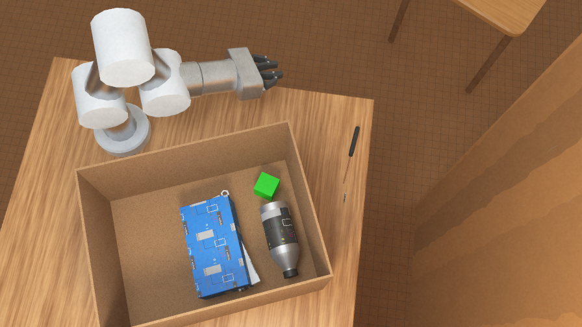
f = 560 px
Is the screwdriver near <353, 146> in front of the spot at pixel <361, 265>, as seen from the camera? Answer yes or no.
Yes
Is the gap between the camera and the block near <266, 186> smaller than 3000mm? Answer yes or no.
Yes
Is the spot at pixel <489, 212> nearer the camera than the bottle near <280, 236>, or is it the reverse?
bottle near <280, 236>
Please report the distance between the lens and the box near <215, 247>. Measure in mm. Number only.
1112
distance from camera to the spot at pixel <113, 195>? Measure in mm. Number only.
1175
